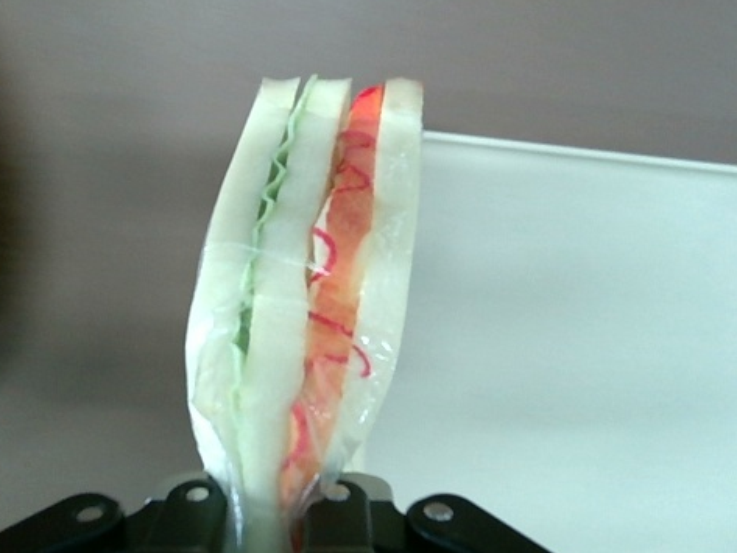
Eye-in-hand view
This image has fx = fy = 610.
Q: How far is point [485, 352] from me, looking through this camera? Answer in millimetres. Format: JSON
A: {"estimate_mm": 317}
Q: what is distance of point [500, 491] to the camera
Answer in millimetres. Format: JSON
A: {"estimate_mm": 348}
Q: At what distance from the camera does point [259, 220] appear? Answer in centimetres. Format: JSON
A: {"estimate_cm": 13.1}
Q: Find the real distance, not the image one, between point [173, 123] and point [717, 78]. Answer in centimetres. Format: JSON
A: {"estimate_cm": 24.9}
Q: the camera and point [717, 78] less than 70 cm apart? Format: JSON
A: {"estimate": true}
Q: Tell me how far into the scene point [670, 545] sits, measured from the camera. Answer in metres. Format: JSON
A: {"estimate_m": 0.372}
